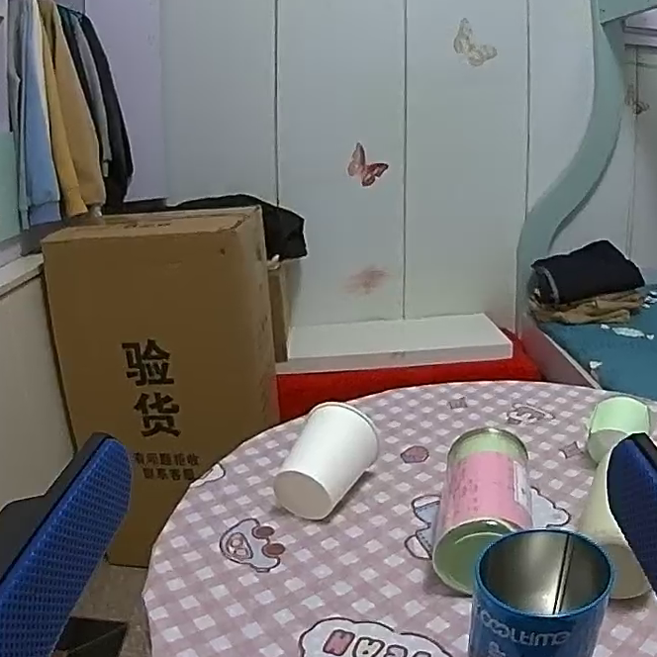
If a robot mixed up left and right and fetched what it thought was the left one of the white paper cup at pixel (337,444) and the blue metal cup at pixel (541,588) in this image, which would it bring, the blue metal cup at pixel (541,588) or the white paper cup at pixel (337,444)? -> The blue metal cup
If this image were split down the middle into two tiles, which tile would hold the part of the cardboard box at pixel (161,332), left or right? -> Left
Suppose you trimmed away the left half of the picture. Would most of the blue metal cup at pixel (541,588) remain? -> Yes
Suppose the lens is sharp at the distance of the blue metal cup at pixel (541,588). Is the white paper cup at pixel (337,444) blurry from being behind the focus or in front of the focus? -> Behind the focus
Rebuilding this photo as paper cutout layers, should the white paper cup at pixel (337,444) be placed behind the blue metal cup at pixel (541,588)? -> Yes
